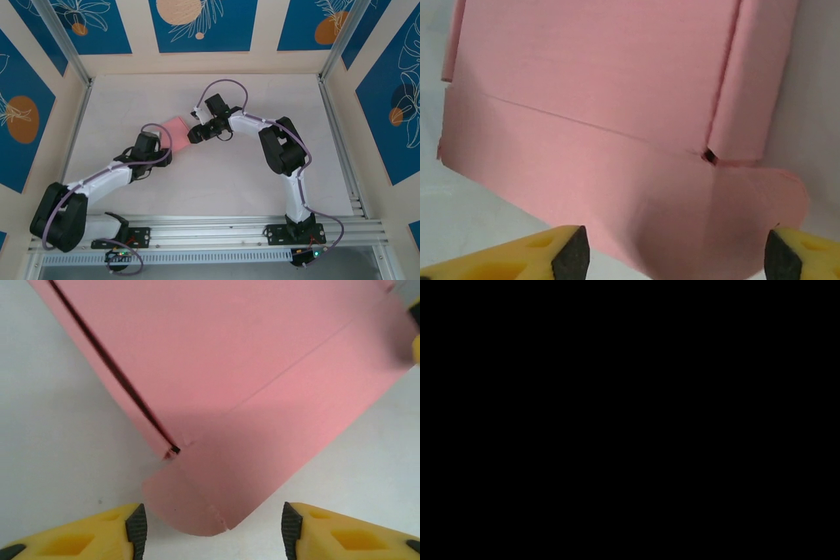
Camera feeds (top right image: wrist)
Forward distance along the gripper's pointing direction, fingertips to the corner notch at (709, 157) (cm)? 0.6 cm
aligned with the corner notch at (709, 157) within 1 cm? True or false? false
